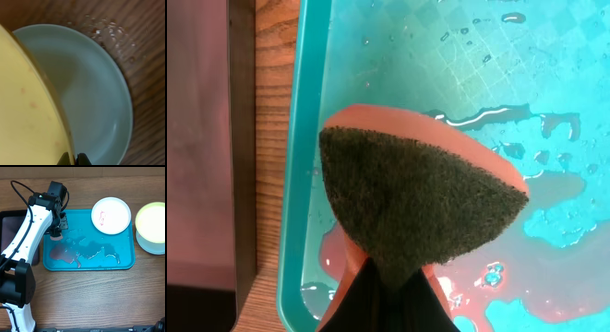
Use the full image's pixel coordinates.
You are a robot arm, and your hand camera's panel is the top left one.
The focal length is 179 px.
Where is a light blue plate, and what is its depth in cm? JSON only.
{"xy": [91, 94], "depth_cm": 19.1}
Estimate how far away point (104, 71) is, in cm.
18.3
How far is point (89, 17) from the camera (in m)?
0.182
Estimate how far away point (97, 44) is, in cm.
18.2
